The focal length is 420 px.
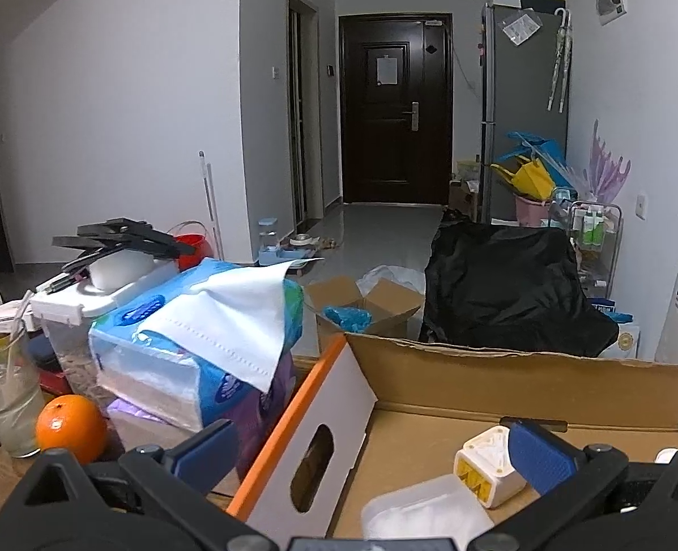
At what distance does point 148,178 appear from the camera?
2.567 meters

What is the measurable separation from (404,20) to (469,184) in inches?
75.30

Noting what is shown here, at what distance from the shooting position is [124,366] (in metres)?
0.238

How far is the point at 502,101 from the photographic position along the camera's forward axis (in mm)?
2373

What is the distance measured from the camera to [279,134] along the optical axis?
9.740 feet

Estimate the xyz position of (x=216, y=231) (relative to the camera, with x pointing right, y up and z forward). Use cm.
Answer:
(-78.0, 28.5, 261.2)

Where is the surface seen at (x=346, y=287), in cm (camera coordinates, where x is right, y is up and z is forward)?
(3.4, -5.4, 184.9)

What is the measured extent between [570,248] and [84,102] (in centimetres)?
310.5

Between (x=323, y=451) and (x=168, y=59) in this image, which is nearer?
(x=323, y=451)

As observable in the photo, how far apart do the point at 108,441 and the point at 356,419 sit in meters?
0.216

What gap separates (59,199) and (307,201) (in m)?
2.161

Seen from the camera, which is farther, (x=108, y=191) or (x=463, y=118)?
(x=463, y=118)

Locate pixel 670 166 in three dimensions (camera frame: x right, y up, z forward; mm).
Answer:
(1104, 407, 1078)

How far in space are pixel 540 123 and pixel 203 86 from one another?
208.7 centimetres

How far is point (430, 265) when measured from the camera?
4.040ft

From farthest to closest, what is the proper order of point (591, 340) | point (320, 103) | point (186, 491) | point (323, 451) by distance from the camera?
1. point (320, 103)
2. point (591, 340)
3. point (323, 451)
4. point (186, 491)

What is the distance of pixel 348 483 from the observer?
262 millimetres

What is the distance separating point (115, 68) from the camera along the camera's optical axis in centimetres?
234.0

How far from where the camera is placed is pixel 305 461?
23.1 cm

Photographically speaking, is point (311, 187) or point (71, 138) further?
point (311, 187)

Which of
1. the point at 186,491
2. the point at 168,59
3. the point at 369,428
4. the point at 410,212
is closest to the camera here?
the point at 186,491

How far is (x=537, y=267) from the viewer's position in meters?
1.220

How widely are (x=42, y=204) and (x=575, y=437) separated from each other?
3.797m
